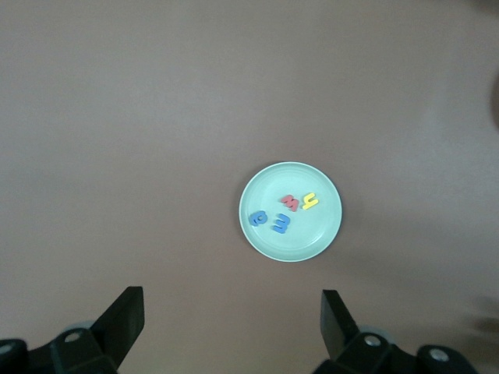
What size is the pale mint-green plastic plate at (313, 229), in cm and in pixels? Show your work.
Physical size ≈ 20.1 cm
Opposite edges: (238, 211), (341, 211)
Apparent size = 341 - 238 = 103 px
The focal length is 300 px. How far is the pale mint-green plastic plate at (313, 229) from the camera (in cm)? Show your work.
Depth = focal length · physical size / apparent size = 300 · 20.1 / 103 = 58.5 cm
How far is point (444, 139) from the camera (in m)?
0.578
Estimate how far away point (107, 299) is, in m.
0.674
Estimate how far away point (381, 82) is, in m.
0.576
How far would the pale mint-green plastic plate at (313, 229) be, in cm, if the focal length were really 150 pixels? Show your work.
Depth = focal length · physical size / apparent size = 150 · 20.1 / 103 = 29.3 cm
